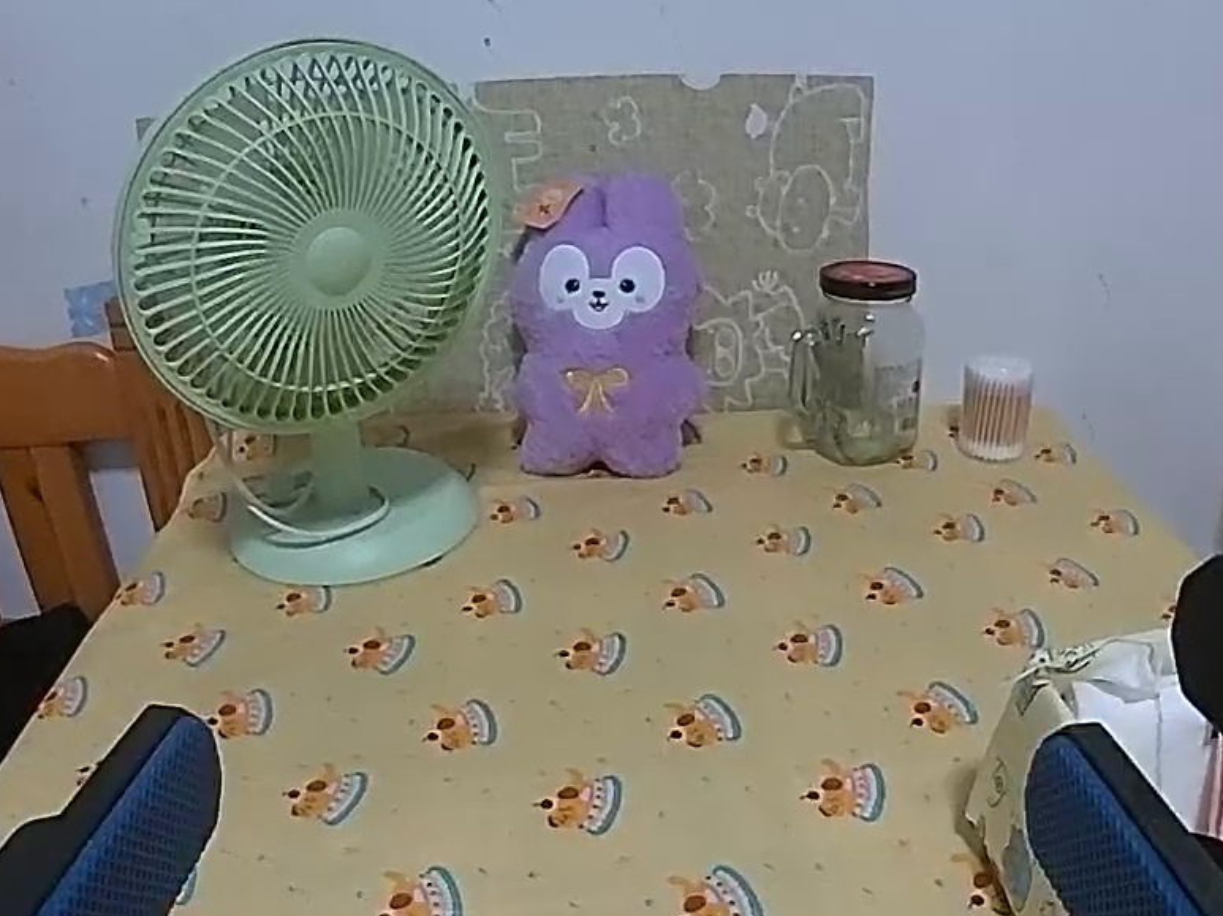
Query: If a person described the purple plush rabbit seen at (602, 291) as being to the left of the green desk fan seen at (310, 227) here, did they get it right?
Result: no
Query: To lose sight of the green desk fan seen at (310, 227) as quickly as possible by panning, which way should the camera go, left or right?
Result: right
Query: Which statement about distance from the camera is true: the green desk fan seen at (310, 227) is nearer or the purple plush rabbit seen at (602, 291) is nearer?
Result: the green desk fan is nearer
